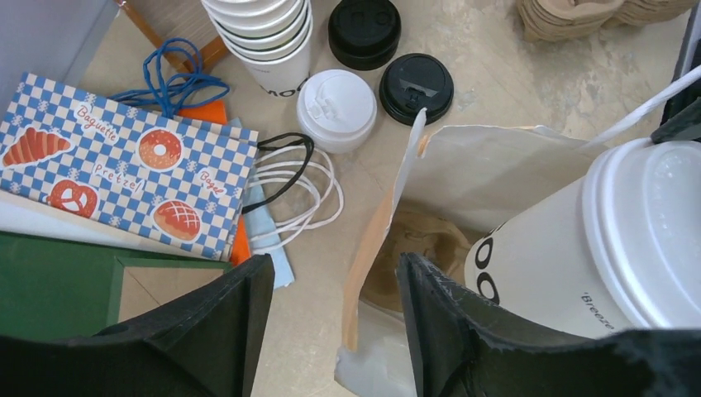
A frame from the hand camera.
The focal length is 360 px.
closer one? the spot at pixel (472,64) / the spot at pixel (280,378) the spot at pixel (280,378)
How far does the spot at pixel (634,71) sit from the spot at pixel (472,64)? roughly 0.216 m
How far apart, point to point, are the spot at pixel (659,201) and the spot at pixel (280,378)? roughly 0.383 m
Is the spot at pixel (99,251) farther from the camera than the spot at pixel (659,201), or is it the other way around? the spot at pixel (99,251)
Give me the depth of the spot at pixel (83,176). roughly 0.378 m
